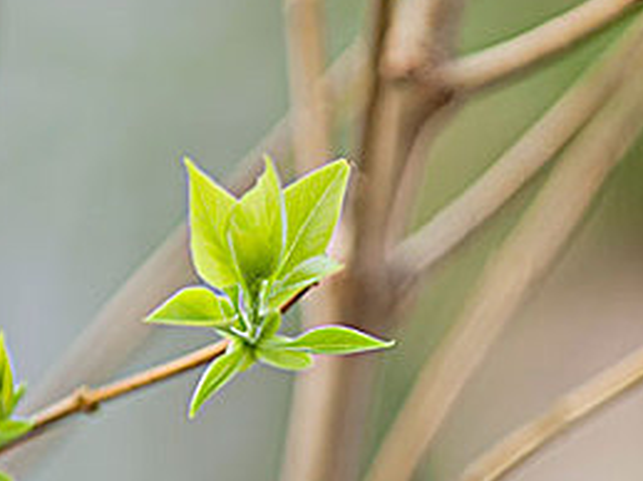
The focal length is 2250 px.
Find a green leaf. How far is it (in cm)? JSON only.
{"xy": [209, 229], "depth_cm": 30.4}
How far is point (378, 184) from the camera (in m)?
0.446
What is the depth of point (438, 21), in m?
0.445
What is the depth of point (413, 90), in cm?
44.5
